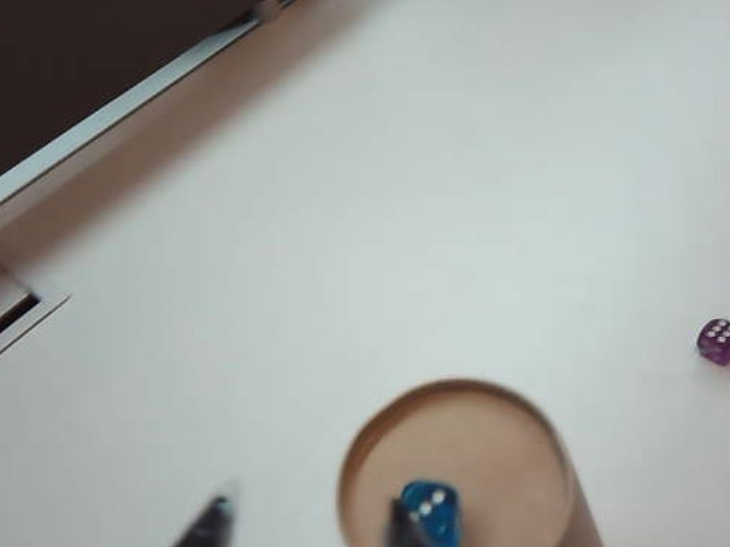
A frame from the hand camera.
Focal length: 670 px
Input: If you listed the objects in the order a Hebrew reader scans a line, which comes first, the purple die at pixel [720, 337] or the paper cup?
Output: the purple die
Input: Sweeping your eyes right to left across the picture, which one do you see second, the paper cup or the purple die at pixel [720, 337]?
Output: the paper cup
